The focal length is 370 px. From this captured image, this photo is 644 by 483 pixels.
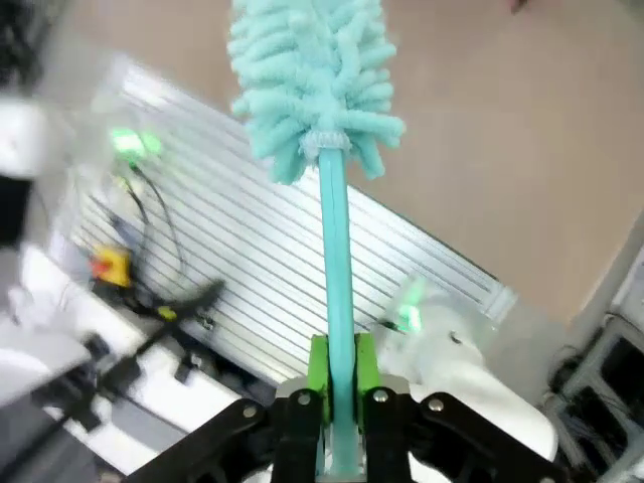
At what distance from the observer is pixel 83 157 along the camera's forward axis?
632mm

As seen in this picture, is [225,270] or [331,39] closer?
[331,39]

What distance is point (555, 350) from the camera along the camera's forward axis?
1.18 metres

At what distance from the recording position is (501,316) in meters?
0.66

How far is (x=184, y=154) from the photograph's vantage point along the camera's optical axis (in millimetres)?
711

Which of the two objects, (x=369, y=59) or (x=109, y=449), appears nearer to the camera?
(x=369, y=59)

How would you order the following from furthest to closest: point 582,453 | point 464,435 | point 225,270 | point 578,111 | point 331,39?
point 582,453, point 225,270, point 578,111, point 331,39, point 464,435

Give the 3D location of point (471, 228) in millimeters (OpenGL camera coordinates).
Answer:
(243, 35, -523)

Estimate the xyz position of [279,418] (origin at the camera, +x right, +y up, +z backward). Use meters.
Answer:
(-0.009, -0.047, -0.097)

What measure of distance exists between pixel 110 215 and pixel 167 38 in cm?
41.6

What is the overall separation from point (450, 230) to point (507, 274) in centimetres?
11.9

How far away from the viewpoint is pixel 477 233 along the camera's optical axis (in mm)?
523

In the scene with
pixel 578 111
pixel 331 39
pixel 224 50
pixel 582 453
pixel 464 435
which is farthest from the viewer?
pixel 582 453

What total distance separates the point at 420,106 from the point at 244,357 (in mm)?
618

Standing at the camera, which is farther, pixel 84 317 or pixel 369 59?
pixel 84 317

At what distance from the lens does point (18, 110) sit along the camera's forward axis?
0.36m

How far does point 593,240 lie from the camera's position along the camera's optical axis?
47.2 centimetres

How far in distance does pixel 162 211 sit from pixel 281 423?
0.74 meters

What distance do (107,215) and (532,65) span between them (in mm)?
890

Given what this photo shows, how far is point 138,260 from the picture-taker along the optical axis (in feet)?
2.60

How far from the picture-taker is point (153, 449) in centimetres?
76.5

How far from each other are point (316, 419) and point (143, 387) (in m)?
0.79

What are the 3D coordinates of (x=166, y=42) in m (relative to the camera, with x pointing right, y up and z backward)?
(-0.264, 0.382, -0.560)
